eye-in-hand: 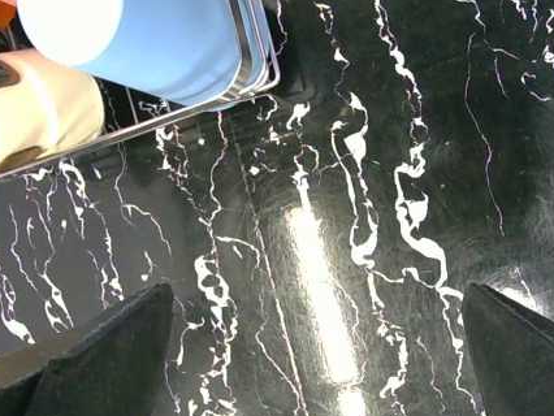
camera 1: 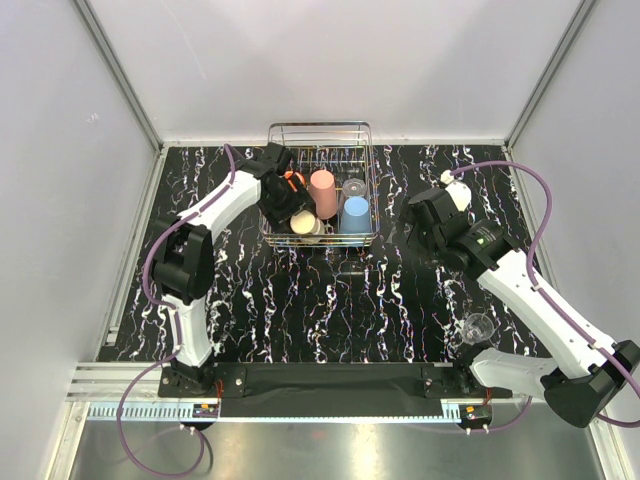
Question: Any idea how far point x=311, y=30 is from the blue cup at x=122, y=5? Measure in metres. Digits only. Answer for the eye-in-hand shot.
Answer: 0.160

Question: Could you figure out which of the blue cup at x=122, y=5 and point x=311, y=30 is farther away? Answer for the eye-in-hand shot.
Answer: point x=311, y=30

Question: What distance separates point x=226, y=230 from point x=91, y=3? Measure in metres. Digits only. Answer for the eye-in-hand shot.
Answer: 0.203

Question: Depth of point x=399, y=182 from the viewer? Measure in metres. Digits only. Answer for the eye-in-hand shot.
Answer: 0.348

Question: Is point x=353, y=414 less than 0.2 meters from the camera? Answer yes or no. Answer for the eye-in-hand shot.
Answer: No.

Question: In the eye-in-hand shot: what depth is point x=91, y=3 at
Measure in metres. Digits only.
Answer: 0.236

